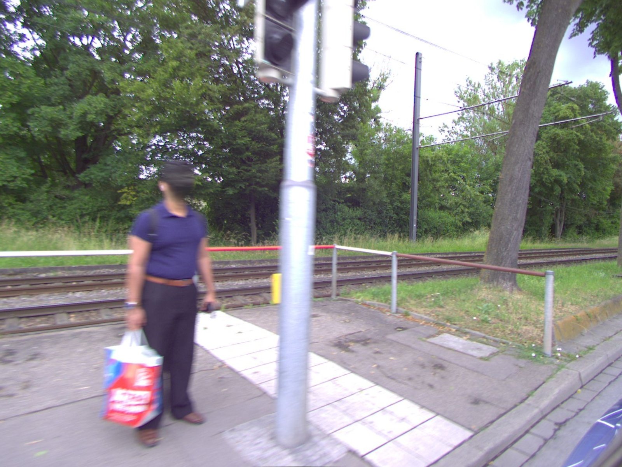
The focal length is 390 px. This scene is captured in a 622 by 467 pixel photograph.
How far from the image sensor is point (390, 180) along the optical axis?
29.0 meters

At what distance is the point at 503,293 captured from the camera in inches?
245

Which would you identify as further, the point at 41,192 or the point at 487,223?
the point at 487,223

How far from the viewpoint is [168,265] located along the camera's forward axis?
2477 mm

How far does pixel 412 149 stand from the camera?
24.7m

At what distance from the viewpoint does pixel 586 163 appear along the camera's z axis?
1289 inches

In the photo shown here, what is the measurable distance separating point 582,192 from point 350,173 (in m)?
29.6

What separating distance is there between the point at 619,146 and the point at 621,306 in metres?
46.5

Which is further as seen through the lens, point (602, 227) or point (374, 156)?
point (602, 227)

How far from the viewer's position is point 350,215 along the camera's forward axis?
2285cm

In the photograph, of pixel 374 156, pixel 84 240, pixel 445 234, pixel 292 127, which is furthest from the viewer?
pixel 445 234

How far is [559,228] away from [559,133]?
10.1 m

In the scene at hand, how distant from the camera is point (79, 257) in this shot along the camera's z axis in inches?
450

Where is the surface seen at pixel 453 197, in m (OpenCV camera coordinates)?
(10.88, -2.64, 29.82)

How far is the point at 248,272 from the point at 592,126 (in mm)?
36059

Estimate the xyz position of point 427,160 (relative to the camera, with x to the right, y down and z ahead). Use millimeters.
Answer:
(7365, -4431, 24659)

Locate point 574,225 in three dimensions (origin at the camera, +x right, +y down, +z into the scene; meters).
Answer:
(26.71, -0.80, 39.97)

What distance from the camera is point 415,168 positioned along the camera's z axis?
22591 mm

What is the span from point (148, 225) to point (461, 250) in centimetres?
2116

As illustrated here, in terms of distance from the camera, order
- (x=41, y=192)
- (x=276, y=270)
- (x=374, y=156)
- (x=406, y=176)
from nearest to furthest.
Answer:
(x=276, y=270)
(x=41, y=192)
(x=374, y=156)
(x=406, y=176)

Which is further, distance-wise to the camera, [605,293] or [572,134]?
[572,134]

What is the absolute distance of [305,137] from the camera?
2516 mm

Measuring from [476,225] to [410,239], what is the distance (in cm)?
1084
